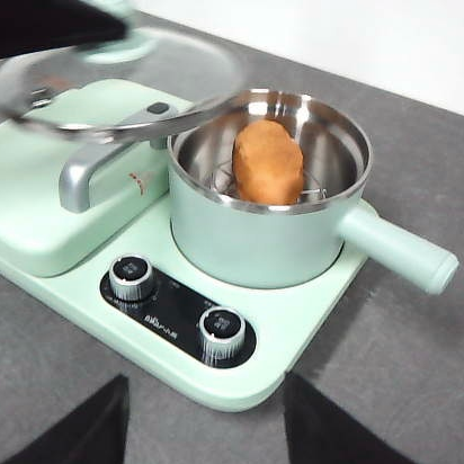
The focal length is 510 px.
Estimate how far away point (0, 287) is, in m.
0.46
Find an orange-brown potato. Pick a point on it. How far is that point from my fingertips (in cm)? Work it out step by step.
Where the fingertips would meet: at (207, 390), depth ≈ 12.3 cm
Orange-brown potato: at (266, 154), depth ≈ 38.3 cm
Ahead = object depth − fingertip depth = 38.3 − 12.3 = 26.0 cm
Right of the fingertips ≈ 4.6 cm
Down from the fingertips ≈ -11.5 cm
Total distance = √(ahead² + right² + down²) = √(26.0² + 4.6² + (-11.5)²) = 28.8 cm
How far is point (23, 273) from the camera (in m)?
0.40
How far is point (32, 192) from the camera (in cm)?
41.9
